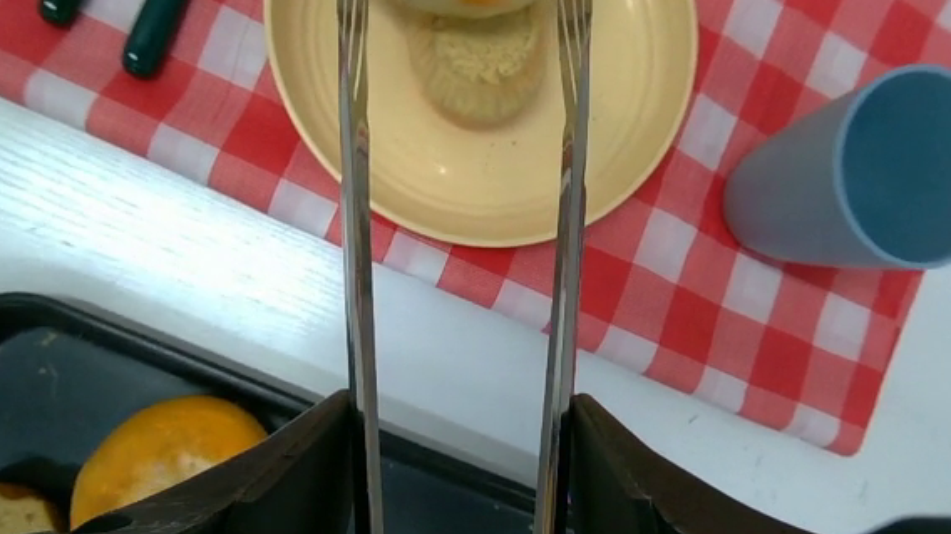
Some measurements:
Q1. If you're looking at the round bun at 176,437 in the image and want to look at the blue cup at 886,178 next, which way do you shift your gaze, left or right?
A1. right

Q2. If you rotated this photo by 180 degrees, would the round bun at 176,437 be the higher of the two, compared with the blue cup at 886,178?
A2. yes

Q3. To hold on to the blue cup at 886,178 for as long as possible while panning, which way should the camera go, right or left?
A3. right

